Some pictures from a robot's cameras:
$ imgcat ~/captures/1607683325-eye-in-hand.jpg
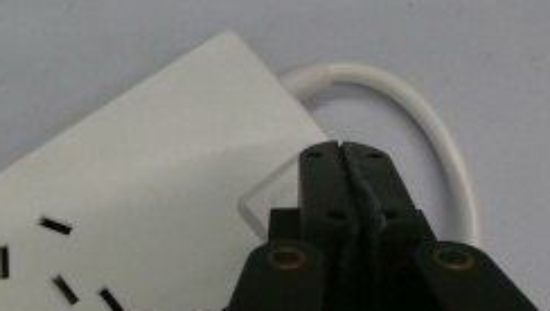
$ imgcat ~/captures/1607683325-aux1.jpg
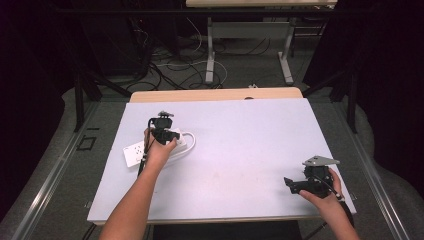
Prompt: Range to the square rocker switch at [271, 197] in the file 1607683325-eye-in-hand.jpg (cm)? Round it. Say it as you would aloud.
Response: Thirteen centimetres.

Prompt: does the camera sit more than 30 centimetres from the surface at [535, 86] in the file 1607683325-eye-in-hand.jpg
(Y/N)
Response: N.

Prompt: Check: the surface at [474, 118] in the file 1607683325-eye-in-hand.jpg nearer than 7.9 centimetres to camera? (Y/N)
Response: N.

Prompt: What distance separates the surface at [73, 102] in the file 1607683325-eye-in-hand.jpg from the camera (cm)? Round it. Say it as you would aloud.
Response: Sixteen centimetres.

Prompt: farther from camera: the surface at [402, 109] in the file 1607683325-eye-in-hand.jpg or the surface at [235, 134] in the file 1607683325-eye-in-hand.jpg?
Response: The surface at [402, 109] in the file 1607683325-eye-in-hand.jpg.

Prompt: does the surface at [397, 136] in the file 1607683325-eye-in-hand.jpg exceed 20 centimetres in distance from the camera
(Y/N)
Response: N.

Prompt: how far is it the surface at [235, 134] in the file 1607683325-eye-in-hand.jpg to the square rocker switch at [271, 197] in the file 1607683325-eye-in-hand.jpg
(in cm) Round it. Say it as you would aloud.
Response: Two centimetres.

